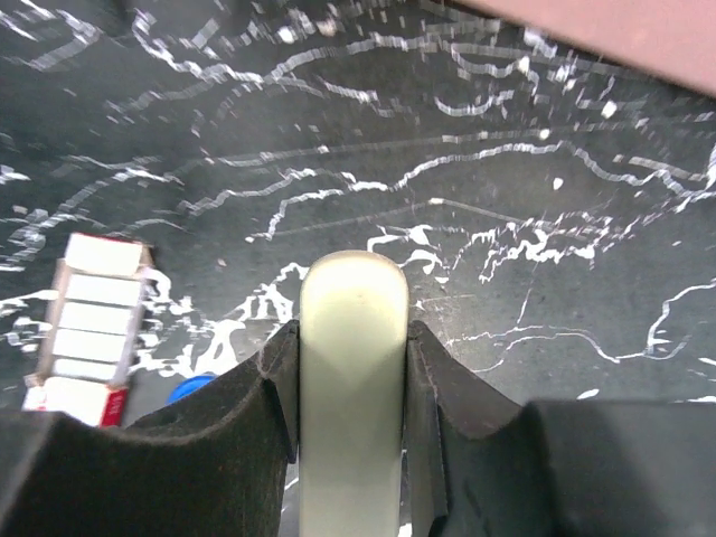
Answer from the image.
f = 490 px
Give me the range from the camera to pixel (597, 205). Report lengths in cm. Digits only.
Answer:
23.3
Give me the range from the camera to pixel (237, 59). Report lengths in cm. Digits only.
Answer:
26.3
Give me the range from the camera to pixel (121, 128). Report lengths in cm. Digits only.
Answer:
26.1
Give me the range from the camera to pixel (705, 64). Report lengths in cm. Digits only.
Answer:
22.6
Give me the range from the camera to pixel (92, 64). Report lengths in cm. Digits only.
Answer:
26.9
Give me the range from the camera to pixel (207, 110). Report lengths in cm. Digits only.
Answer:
25.9
